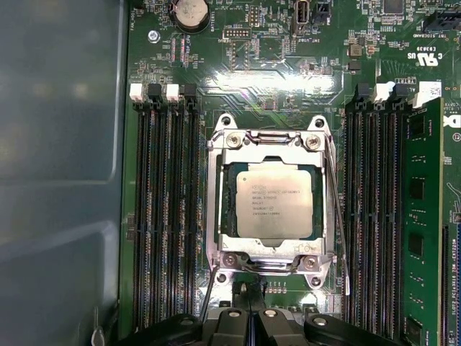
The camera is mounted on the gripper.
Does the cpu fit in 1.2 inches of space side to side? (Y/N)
N
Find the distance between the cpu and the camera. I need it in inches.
6.4 inches
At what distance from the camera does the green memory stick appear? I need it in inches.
5.9 inches
